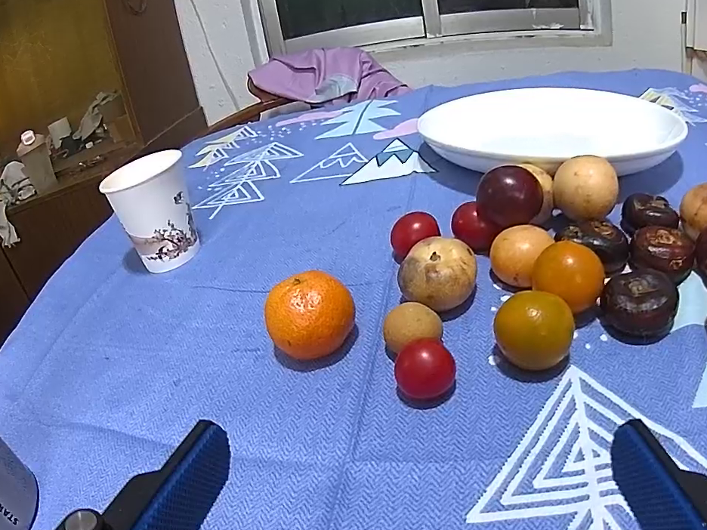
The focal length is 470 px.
Operator: The small orange at (310, 307) stays put; if you carried the white dish at (545, 127) there, would you move it right or left across the image?
a. left
b. right
Robot: a
Operator: In the image, should the paper cup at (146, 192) move up or down to reach the small orange at (310, 307)?
a. down
b. up
Robot: a
Operator: Looking at the gripper camera image, is the small orange at (310, 307) wider than 10 cm?
a. No
b. Yes
Robot: a
Operator: Tell me whether the small orange at (310, 307) needs to go down or up in the image to reach the purple cloth at (322, 75).
a. down
b. up
Robot: b
Operator: In the picture, is the white dish at (545, 127) further left or further right than the paper cup?
a. right
b. left
Robot: a
